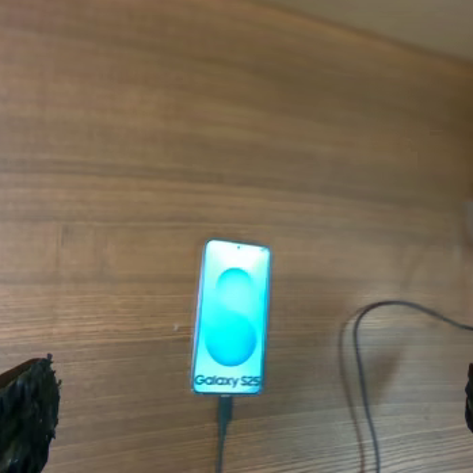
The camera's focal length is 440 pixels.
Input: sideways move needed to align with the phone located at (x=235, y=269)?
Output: The arm's lateral step to align the jaws with the phone located at (x=235, y=269) is 3.6 centimetres to the left.
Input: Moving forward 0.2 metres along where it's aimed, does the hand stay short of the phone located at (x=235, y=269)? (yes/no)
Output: yes
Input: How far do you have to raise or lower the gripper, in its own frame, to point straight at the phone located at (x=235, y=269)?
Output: The up/down move of the end effector in its own frame that lines it up with the phone located at (x=235, y=269) is 15.7 centimetres down.
